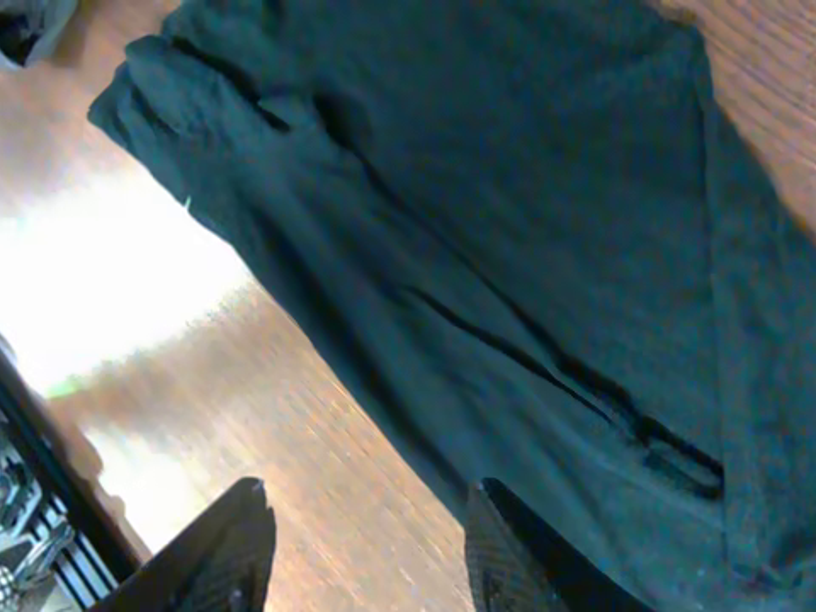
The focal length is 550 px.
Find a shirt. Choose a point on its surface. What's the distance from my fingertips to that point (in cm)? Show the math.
Where the fingertips would meet: pixel (364, 507), depth ≈ 9.5 cm
Shirt: pixel (507, 255), depth ≈ 29.7 cm
Ahead = object depth − fingertip depth = 29.7 − 9.5 = 20.2 cm
Right of the fingertips ≈ 7.6 cm
Down from the fingertips ≈ -6.1 cm
Distance = √(ahead² + right² + down²) = √(20.2² + 7.6² + (-6.1)²) = 22.4 cm
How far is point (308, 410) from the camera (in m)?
0.360
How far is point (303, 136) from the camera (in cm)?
33.4
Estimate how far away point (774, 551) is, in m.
0.242
